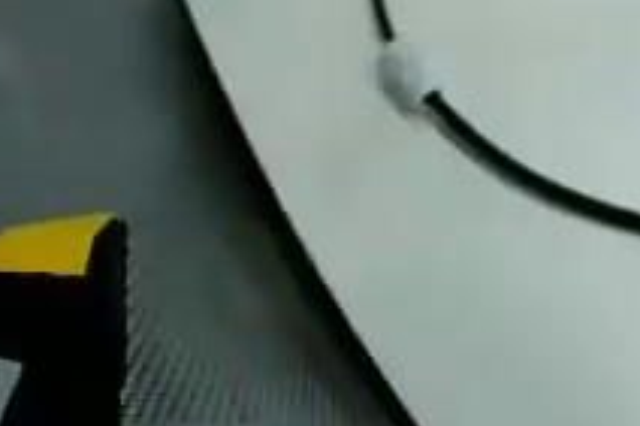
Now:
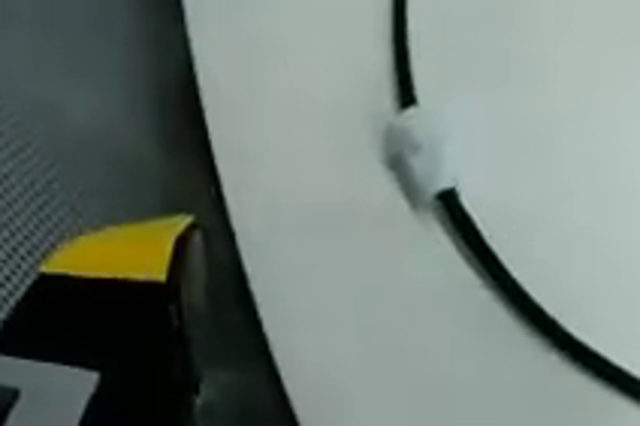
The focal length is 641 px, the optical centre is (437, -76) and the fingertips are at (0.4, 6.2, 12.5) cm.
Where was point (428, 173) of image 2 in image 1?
[413, 84]
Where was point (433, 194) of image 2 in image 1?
[420, 99]
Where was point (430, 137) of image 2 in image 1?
[411, 56]
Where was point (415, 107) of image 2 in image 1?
[395, 40]
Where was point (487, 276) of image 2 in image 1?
[473, 150]
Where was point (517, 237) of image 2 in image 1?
[497, 122]
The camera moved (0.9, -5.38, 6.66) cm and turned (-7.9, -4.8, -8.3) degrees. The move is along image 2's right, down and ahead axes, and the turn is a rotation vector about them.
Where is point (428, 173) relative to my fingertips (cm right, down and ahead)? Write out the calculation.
Match in image 1: (413, 84)
Lens distortion: large, but it mostly cancels out here
With the camera's turn undone = (413, 84) rotated by (7.9, 4.8, 8.3) degrees = (451, -8)
Parallax in y = -8 - 173 = -181 px
Pixels from centre = -8 - (-76) = 68 px
Depth = (focal length * move down - pixels from centre * move ahead) / parallax = (641 * (-5.38) - 68 * 6.66) / (-181) = (-3448.58 - 452.88) / (-181) = -3901.46 / (-181) = 21.6 cm
Right of the camera ~ -0.3 cm
Down from the camera ~ 8.8 cm
From the fingertips = (right, down, depth) - fingertips = (-0.3, 8.8, 21.6) - (0.4, 6.2, 12.5) = (-0.7, 2.6, 9.1) cm
Between the fingers? no
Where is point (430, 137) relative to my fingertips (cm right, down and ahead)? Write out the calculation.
Match in image 1: (411, 56)
Lens distortion: small
With the camera's turn undone = (411, 56) rotated by (7.9, 4.8, 8.3) degrees = (453, -35)
Parallax in y = -35 - 137 = -172 px
Pixels from centre = -35 - (-76) = 41 px
Depth = (focal length * move down - pixels from centre * move ahead) / parallax = (641 * (-5.38) - 41 * 6.66) / (-172) = (-3448.58 - 273.06) / (-172) = -3721.64 / (-172) = 21.6 cm
Right of the camera ~ -0.2 cm
Down from the camera ~ 7.5 cm
From the fingertips = (right, down, depth) - fingertips = (-0.2, 7.5, 21.6) - (0.4, 6.2, 12.5) = (-0.6, 1.3, 9.1) cm
Between the fingers? no
